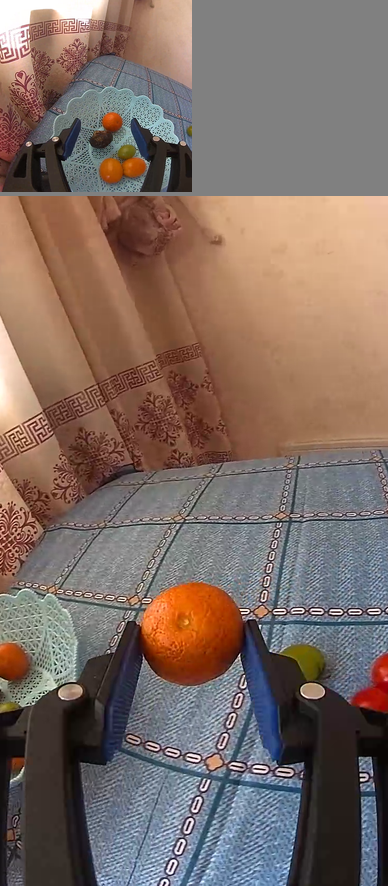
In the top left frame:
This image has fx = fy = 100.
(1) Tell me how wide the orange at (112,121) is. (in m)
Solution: Around 0.038 metres.
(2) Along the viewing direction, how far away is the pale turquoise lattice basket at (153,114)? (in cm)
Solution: Around 18.9 centimetres.
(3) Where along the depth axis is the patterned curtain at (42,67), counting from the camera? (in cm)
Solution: Around 25.9 centimetres.
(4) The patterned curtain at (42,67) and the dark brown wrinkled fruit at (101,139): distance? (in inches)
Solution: Around 10.8 inches.
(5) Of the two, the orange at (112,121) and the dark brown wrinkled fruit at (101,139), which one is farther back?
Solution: The orange.
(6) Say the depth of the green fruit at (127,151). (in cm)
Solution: Around 13.6 centimetres.
